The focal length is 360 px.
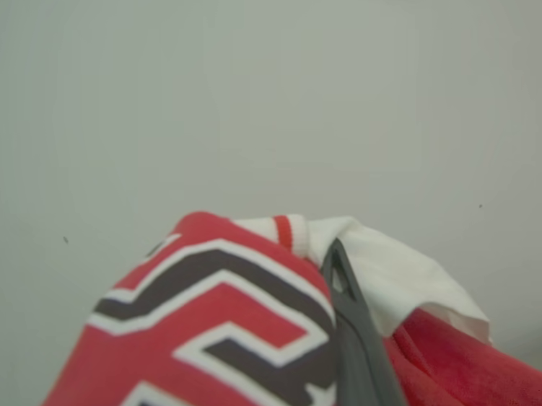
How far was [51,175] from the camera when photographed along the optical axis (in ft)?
1.283

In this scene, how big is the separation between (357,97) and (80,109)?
290mm

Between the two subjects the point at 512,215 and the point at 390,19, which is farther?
the point at 512,215

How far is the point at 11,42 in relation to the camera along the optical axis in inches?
14.29

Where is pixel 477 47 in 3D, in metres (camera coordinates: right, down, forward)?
(0.246, -0.188, 0.403)

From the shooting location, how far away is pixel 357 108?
0.407m

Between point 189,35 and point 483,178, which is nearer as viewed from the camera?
point 189,35

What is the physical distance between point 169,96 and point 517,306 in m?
0.589

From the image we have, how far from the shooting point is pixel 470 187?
441 millimetres

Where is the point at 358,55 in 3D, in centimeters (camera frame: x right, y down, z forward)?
(9.6, -16.6, 39.5)

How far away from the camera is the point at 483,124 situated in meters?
0.424

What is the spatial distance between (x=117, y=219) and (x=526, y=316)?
63.0cm

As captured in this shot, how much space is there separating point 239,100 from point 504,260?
443 mm

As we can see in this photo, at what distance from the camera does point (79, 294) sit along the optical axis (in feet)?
1.373

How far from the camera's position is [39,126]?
0.380 m

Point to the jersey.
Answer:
(206, 340)

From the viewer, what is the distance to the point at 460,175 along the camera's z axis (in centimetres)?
43.6
